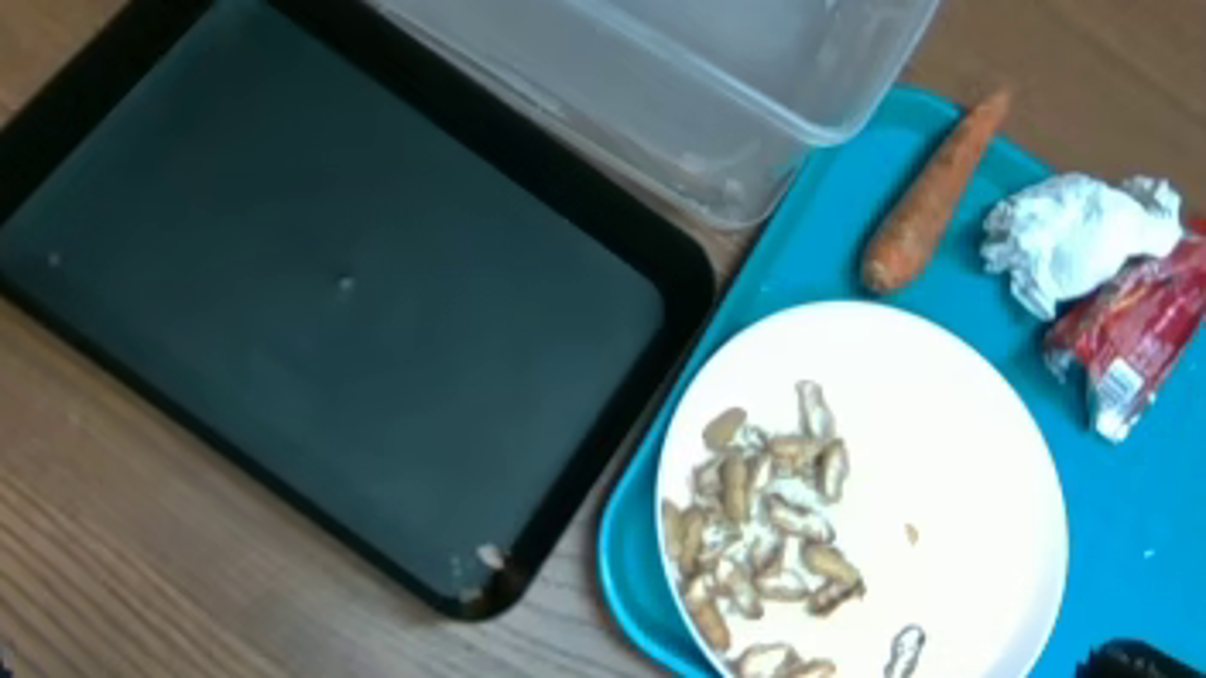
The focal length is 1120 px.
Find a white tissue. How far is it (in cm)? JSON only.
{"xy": [1070, 224], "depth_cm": 51.1}
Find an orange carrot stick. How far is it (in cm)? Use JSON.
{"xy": [902, 248], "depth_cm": 50.5}
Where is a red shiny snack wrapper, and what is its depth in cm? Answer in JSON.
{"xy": [1125, 333], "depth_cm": 51.4}
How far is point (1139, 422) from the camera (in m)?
0.531
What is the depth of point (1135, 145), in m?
0.581
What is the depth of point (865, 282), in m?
0.520
